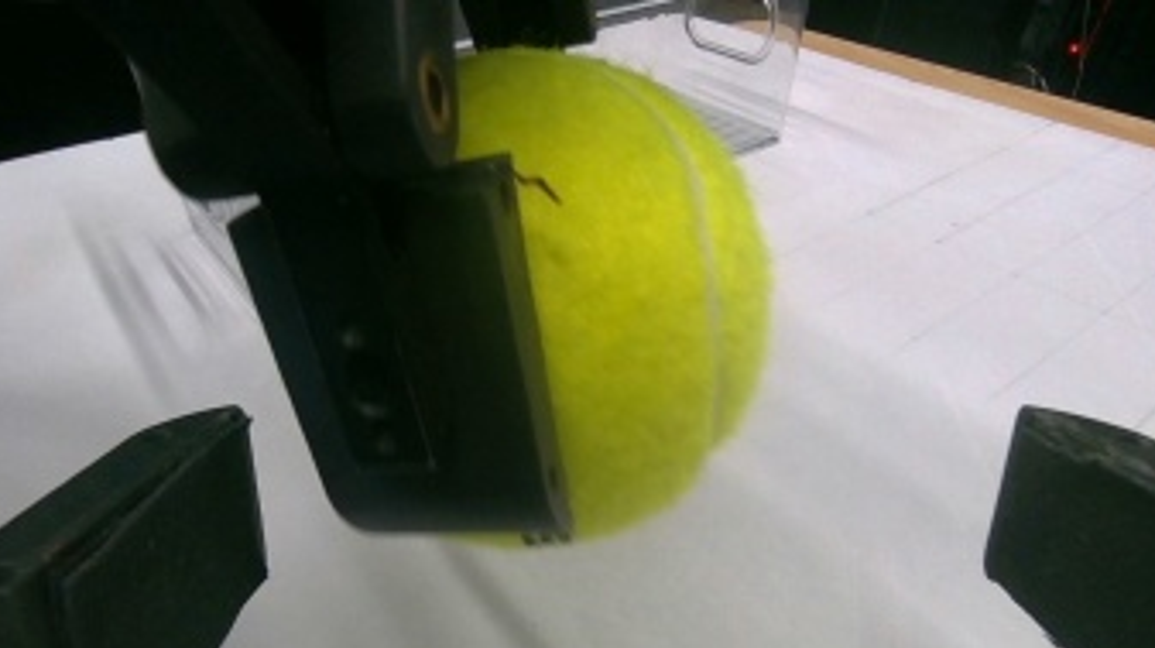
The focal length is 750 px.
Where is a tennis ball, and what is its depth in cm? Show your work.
Position in the image: (639, 224)
Endpoints: (568, 55), (696, 474)
Span in pixels = √((696 − 568)² + (474 − 55)²) = 438 px
True span ≈ 5.1 cm
Depth = focal length × true span ÷ span in pixels = 750 × 5.1 ÷ 438 = 8.7 cm
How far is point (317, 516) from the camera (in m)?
0.179
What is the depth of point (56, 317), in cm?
24.1
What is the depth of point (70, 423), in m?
0.203
